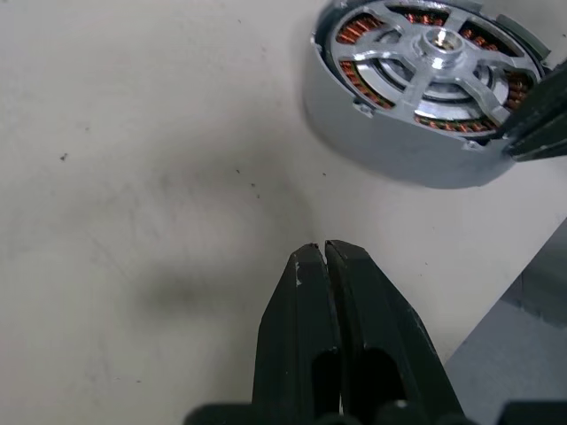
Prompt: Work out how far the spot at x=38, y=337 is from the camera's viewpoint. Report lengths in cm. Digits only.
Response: 10.1

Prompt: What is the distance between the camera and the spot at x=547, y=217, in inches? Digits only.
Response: 5.9

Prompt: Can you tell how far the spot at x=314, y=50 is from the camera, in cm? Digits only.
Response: 14.0

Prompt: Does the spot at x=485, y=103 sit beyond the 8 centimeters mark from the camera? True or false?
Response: True

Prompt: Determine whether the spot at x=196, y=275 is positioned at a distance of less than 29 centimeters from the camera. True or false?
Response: True

